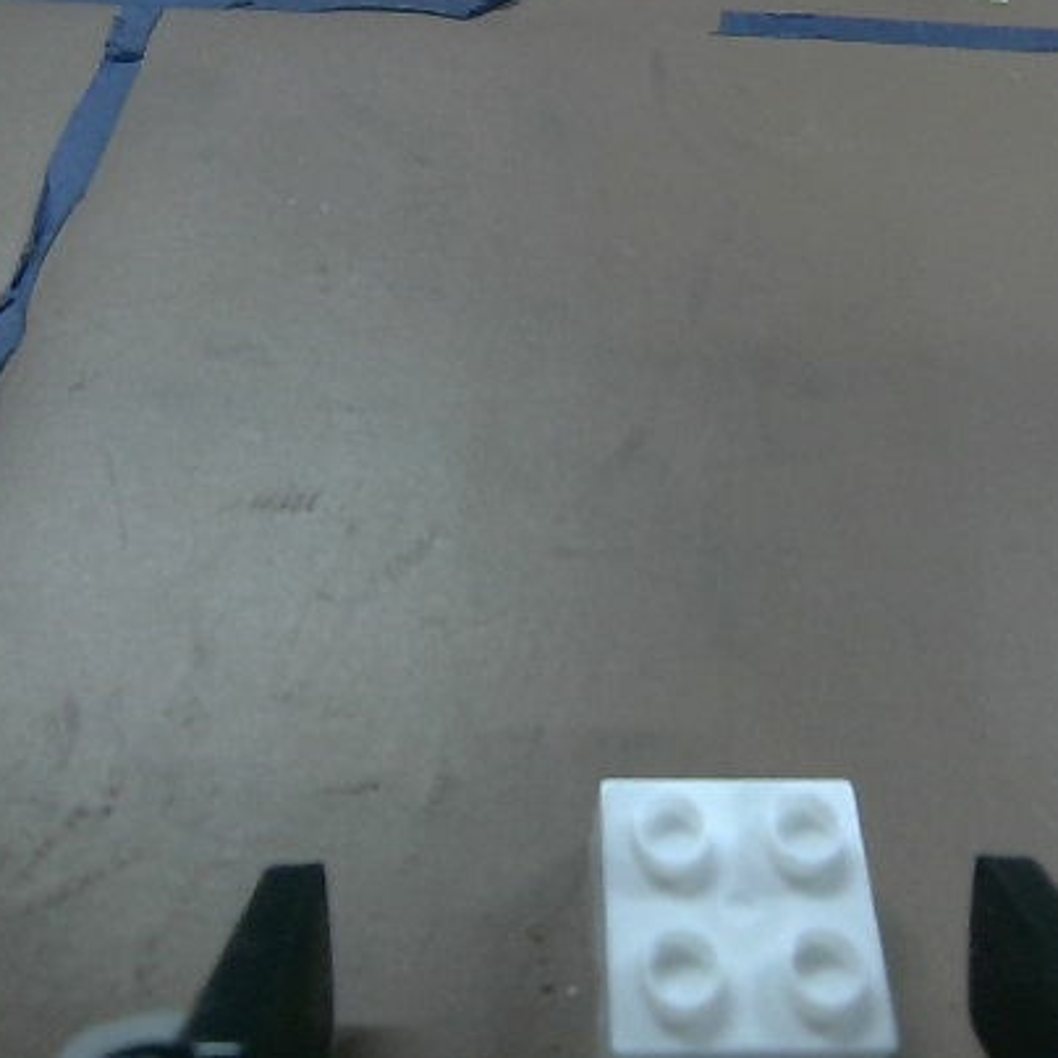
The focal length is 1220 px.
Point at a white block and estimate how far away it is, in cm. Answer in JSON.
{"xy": [745, 975], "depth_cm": 13.7}
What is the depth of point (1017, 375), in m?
0.225
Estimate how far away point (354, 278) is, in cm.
23.2
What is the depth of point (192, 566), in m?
0.191
